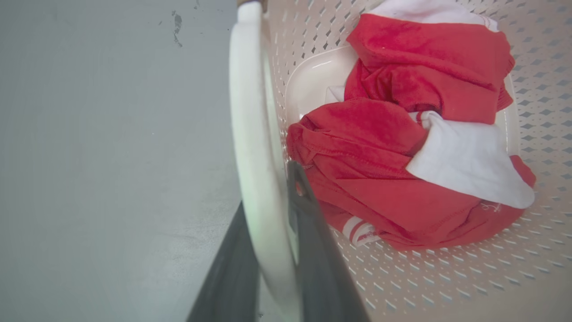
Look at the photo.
Input: Please compare the point at (370, 60) and the point at (446, 113) and say which is nearer to the camera.
Output: The point at (446, 113) is nearer the lens.
Input: Can you tell how far the point at (442, 82) is from the camera?
Output: Around 20.0 cm.
Input: From this vantage point, how far off is the point at (443, 90)?
Output: It's 19.8 cm away.
Input: Estimate depth: the point at (470, 93).
Output: Roughly 20.0 cm.
Input: At what distance from the camera does the point at (364, 41) appear?
Output: 21.5 cm.
